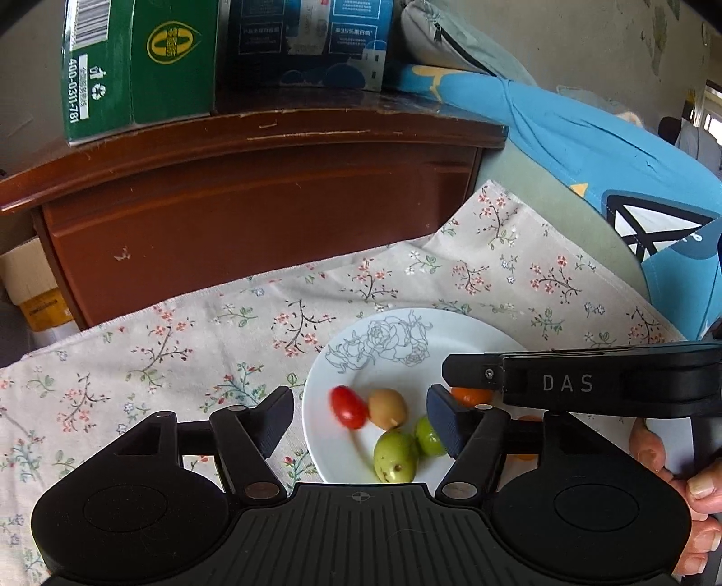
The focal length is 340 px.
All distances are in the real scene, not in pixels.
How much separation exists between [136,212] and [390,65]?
46.0 centimetres

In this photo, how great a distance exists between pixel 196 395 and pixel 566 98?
1.440 feet

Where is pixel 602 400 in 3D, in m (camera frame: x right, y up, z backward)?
(0.079, -0.029, -0.087)

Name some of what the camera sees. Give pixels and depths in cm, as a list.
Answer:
- small red oval tomato (348, 407): 21.3 cm
- white round plate (460, 328): 28.9 cm
- tan round fruit (387, 408): 21.1 cm

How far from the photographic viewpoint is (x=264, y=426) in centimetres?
11.2

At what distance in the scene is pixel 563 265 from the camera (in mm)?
291

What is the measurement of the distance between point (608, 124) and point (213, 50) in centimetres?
33.3

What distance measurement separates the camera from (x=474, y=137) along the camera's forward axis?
11.93 inches

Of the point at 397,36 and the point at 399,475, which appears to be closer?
the point at 399,475

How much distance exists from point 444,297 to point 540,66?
91.1cm

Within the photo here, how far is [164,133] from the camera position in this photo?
0.557 ft

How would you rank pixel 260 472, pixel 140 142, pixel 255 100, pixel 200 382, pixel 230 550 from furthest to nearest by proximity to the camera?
pixel 255 100 → pixel 200 382 → pixel 140 142 → pixel 260 472 → pixel 230 550

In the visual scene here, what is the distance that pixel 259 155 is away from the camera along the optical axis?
0.754 ft

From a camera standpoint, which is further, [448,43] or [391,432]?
[448,43]

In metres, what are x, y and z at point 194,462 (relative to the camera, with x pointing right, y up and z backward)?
(-0.107, -0.097, -0.182)

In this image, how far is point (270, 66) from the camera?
0.370 metres

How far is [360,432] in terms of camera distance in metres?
0.211

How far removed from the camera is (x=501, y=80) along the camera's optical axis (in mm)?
316
